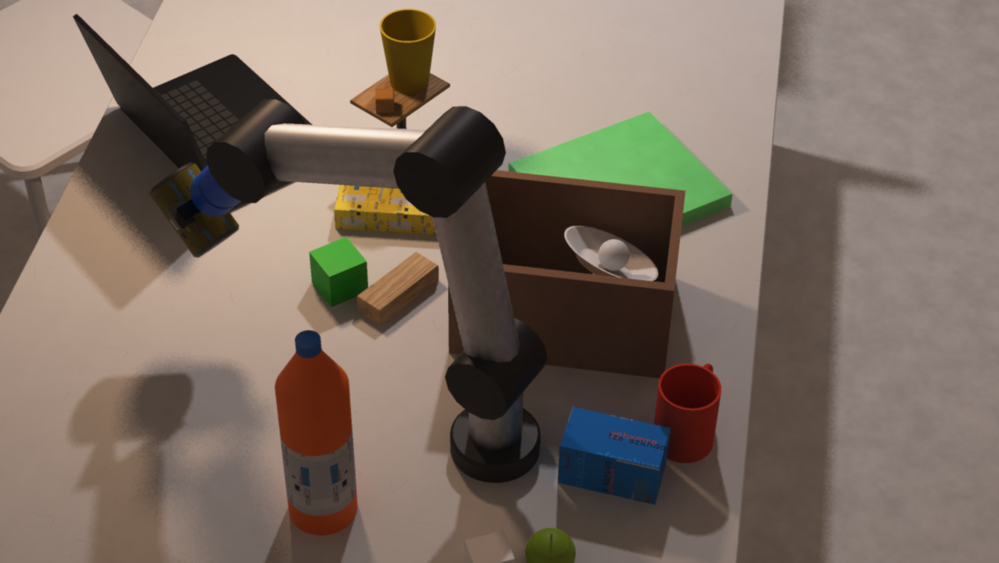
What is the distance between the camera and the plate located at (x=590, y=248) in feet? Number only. 8.0
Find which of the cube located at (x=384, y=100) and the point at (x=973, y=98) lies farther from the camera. point at (x=973, y=98)
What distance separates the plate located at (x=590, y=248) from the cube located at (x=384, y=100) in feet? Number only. 1.3
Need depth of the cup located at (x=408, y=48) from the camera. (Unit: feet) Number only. 8.4
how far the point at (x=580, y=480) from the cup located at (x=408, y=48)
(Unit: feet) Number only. 2.3
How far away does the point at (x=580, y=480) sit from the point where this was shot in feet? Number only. 7.4
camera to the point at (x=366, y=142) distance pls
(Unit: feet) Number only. 6.7
